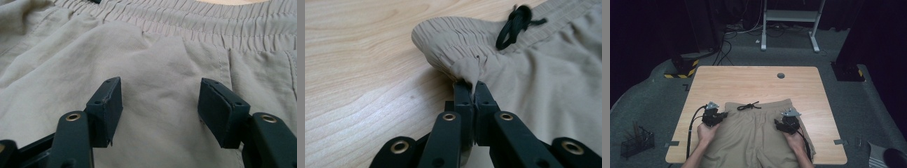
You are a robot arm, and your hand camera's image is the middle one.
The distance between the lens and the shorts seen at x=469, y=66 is 11 centimetres.
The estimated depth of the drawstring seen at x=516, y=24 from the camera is 18 centimetres.
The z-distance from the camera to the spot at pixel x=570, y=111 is 16 centimetres.
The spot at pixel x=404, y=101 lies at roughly 13 centimetres from the camera.
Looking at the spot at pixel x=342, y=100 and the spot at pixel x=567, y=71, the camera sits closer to the spot at pixel x=342, y=100.
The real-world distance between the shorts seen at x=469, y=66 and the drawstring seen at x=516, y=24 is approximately 12 centimetres.
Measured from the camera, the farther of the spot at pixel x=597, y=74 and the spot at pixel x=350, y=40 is the spot at pixel x=597, y=74.
